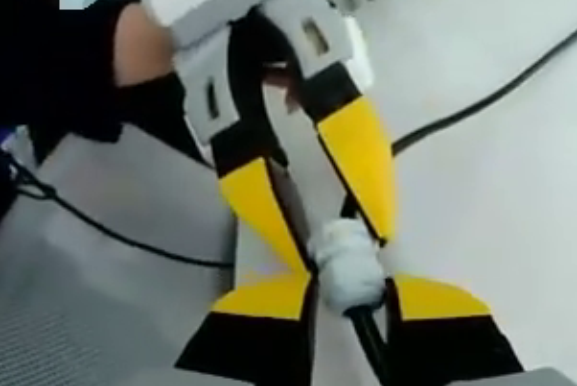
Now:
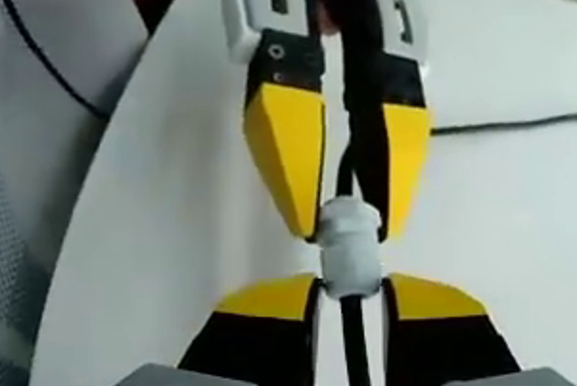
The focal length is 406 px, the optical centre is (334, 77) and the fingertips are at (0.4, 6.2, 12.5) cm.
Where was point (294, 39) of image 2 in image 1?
[230, 129]
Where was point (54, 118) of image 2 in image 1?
[193, 289]
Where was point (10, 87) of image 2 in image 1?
[145, 286]
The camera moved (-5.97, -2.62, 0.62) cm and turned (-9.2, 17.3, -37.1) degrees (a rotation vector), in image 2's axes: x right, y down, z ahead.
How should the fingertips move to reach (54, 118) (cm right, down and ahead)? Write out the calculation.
Match in image 1: (193, 289)
Lens distortion: significant, but it mostly cancels in the depth
With the camera's turn undone = (193, 289) rotated by (9.2, -17.3, 37.1) degrees = (-49, 65)
Shift in x = -49 - 54 = -103 px
Pixels from centre = -49 - 334 = -383 px
Depth = (focal length · move right - pixels from centre · move ahead) / shift = (406 · (-5.97) - (-383) · 0.62) / (-103) = (-2423.82 - (-237.46)) / (-103) = -2186.36 / (-103) = 21.2 cm
Right of the camera ≈ -17.7 cm
Down from the camera ≈ 2.5 cm
Offset = (right, down, depth) - fingertips = (-17.7, 2.5, 21.2) - (0.4, 6.2, 12.5) = (-18.1, -3.7, 8.7) cm
If I closed now, would that point be between the fingertips? no
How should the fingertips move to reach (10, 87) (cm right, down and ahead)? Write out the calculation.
Match in image 1: (145, 286)
Lens distortion: too large to triangulate
Estimated depth ≈ 19.0 cm
Right of the camera ≈ -19.8 cm
Down from the camera ≈ 0.6 cm
Offset = (right, down, depth) - fingertips = (-19.8, 0.6, 19.0) - (0.4, 6.2, 12.5) = (-20.2, -5.6, 6.5) cm
If I closed now, would that point be between the fingertips? no
